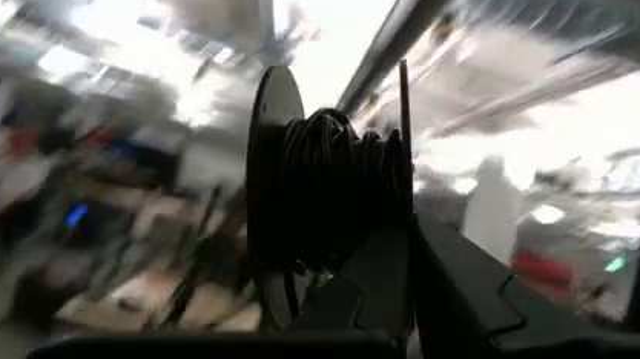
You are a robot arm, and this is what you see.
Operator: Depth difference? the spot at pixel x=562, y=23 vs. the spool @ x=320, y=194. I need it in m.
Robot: 2.39 m
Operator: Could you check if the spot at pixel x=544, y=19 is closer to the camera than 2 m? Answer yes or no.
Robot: no
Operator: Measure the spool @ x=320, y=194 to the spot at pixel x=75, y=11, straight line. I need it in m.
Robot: 5.38 m
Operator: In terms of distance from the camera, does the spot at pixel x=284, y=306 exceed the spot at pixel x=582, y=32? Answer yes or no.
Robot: no
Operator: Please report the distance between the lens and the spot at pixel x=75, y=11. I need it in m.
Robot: 4.73 m
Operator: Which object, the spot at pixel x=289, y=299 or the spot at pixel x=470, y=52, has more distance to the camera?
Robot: the spot at pixel x=470, y=52
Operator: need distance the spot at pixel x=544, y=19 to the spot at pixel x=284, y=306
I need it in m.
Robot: 2.82 m
